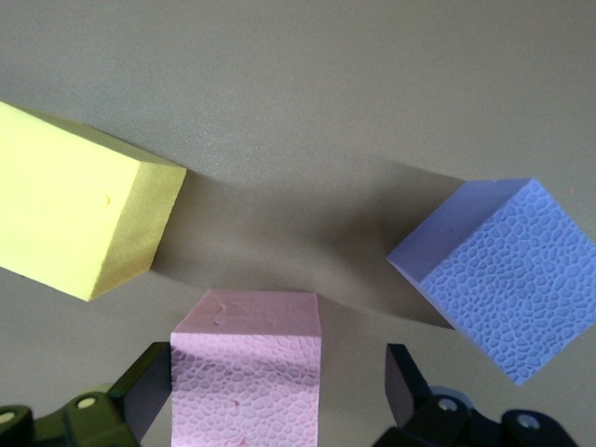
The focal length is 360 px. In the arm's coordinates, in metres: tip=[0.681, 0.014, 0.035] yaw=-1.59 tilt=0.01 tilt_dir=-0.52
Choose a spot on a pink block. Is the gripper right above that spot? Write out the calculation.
Pink block: at (247, 346)
Spot straight below the gripper: (278, 363)
Offset right in the image ≈ -0.010 m
Offset up in the image ≈ 0.018 m
Image right, in the arm's axes = (cos(yaw), sin(yaw)) = (cos(-1.59), sin(-1.59)) = (-0.019, -1.000)
Image up, in the arm's axes = (-sin(yaw), cos(yaw)) = (1.000, -0.019)
Move = offset right × image right + offset up × image up = -0.010 × (-0.019, -1.000) + 0.018 × (1.000, -0.019) = (0.018, 0.010) m
Goal = tip + move = (0.681, 0.014) + (0.018, 0.010) = (0.699, 0.024) m
Distance to move = √(0.018² + 0.010²) = 0.021 m
Lined up (within 0.02 m)? 0.021 ≥ 0.02, so no
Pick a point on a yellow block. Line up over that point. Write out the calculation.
Yellow block: at (88, 199)
Spot straight below the gripper: (278, 363)
Offset right in the image ≈ -0.068 m
Offset up in the image ≈ 0.076 m
Image right, in the arm's axes = (cos(yaw), sin(yaw)) = (cos(-1.59), sin(-1.59)) = (-0.019, -1.000)
Image up, in the arm's axes = (-sin(yaw), cos(yaw)) = (1.000, -0.019)
Move = offset right × image right + offset up × image up = -0.068 × (-0.019, -1.000) + 0.076 × (1.000, -0.019) = (0.077, 0.067) m
Goal = tip + move = (0.681, 0.014) + (0.077, 0.067) = (0.758, 0.081) m
Distance to move = √(0.077² + 0.067²) = 0.102 m
Lined up to begin with (within 0.02 m)? 0.102 ≥ 0.02, so no
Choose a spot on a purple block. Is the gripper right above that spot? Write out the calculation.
Purple block: at (499, 258)
Spot straight below the gripper: (278, 363)
Offset right in the image ≈ 0.088 m
Offset up in the image ≈ 0.050 m
Image right, in the arm's axes = (cos(yaw), sin(yaw)) = (cos(-1.59), sin(-1.59)) = (-0.019, -1.000)
Image up, in the arm's axes = (-sin(yaw), cos(yaw)) = (1.000, -0.019)
Move = offset right × image right + offset up × image up = 0.088 × (-0.019, -1.000) + 0.050 × (1.000, -0.019) = (0.048, -0.089) m
Goal = tip + move = (0.681, 0.014) + (0.048, -0.089) = (0.729, -0.075) m
Distance to move = √(0.048² + (-0.089)²) = 0.101 m
Lined up (within 0.02 m)? 0.101 ≥ 0.02, so no
